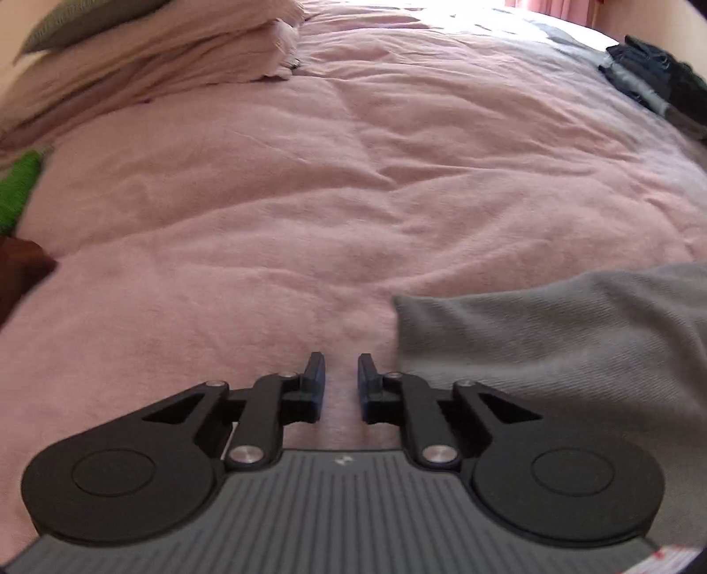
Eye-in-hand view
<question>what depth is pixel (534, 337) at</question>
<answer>approximately 14.6 cm</answer>
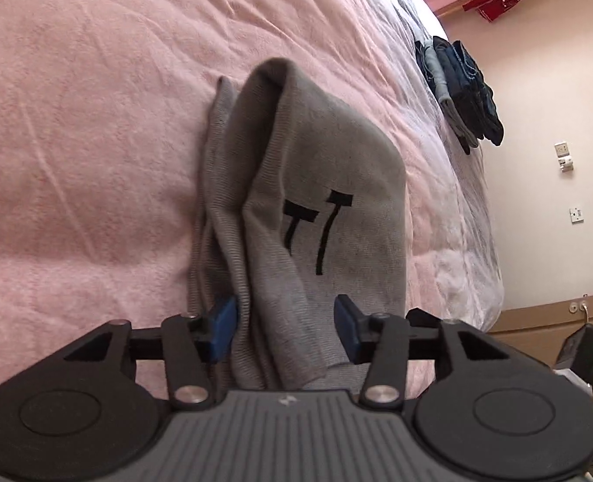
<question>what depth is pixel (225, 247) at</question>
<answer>approximately 17.8 cm</answer>
